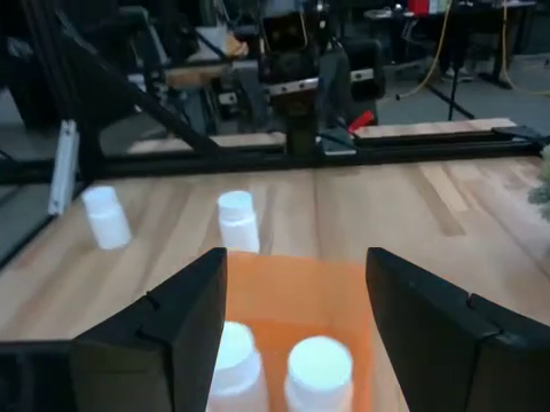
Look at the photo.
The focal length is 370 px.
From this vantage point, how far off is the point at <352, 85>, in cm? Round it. 39 centimeters
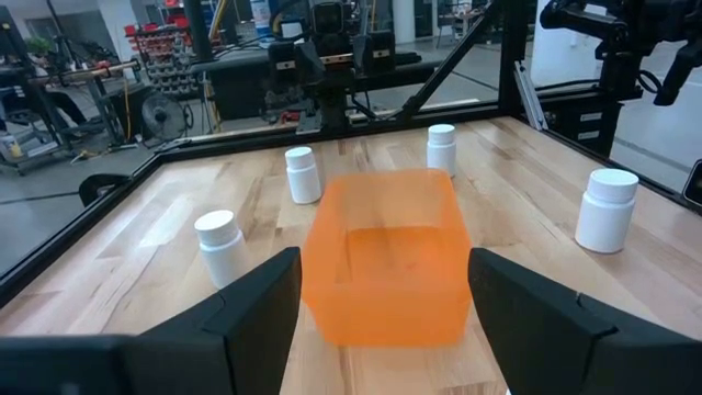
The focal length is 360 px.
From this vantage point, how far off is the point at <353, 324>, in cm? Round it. 27 centimeters
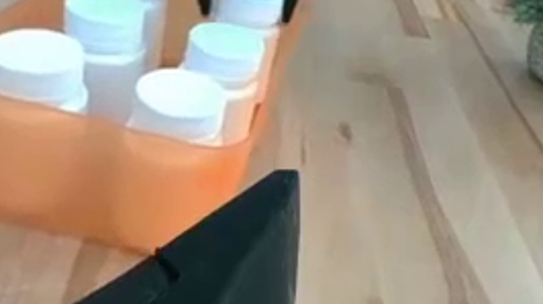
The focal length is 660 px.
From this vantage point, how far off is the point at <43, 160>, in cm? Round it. 27 centimeters
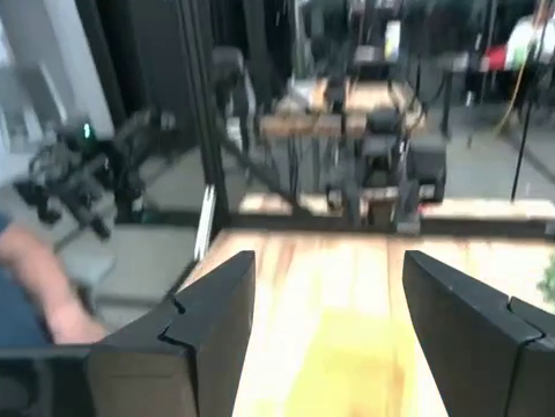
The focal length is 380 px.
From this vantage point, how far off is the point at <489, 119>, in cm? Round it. 343 centimeters
